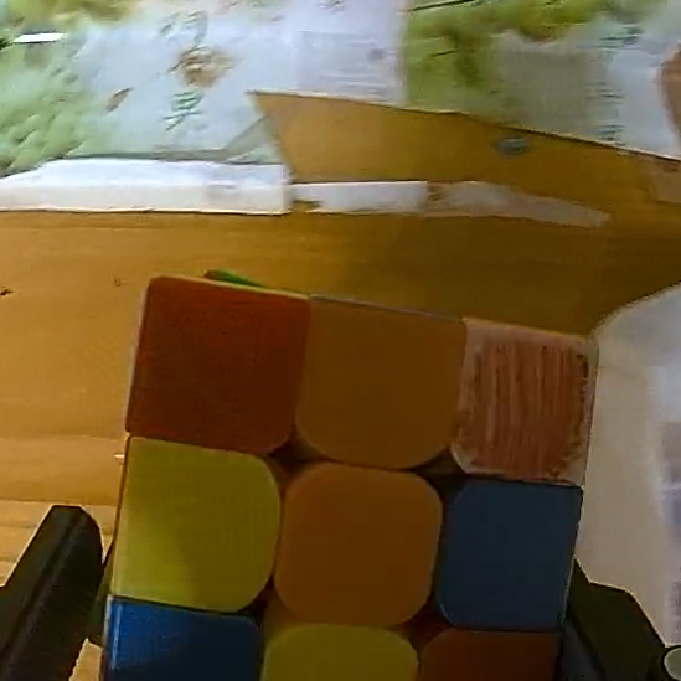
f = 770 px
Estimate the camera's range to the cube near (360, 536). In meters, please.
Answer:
0.081
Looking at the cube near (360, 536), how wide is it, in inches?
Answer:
0.7
